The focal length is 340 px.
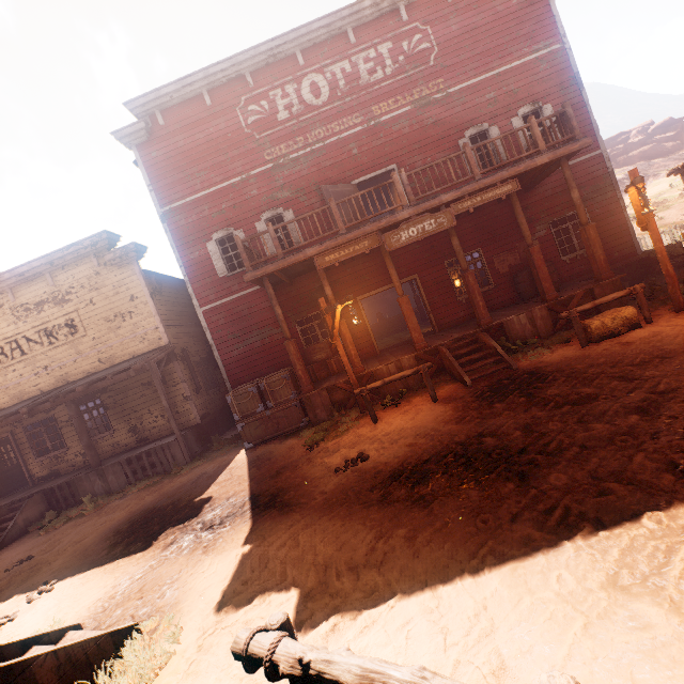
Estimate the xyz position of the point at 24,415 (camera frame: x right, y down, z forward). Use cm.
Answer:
(-1041, 240, 1120)

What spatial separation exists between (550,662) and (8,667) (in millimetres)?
4322

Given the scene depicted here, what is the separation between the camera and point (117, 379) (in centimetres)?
1106

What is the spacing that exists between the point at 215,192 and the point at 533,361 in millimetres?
12059

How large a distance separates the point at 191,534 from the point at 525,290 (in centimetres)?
1205

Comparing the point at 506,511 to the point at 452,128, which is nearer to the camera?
the point at 506,511

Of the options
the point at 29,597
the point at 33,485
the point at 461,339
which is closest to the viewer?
the point at 29,597

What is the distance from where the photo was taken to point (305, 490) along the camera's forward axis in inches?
237

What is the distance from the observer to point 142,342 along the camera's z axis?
13.1 metres

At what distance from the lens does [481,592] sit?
9.13 feet

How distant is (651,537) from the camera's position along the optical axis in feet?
8.87

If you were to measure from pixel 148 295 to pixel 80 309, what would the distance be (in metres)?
2.72

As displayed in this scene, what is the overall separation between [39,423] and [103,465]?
460cm

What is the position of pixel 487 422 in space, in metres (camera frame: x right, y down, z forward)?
(2.52, 1.40, 5.91)

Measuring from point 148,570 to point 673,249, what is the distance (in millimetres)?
17996

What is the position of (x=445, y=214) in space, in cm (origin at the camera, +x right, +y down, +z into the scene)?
(284, -352, 941)

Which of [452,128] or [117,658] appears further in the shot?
[452,128]

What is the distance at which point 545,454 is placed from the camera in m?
4.33

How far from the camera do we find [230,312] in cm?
1303

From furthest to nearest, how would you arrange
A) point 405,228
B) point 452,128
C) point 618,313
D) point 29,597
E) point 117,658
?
point 452,128, point 405,228, point 618,313, point 29,597, point 117,658

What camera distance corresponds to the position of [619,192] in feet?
40.5

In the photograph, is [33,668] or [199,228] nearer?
[33,668]

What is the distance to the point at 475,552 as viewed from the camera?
3.23 meters
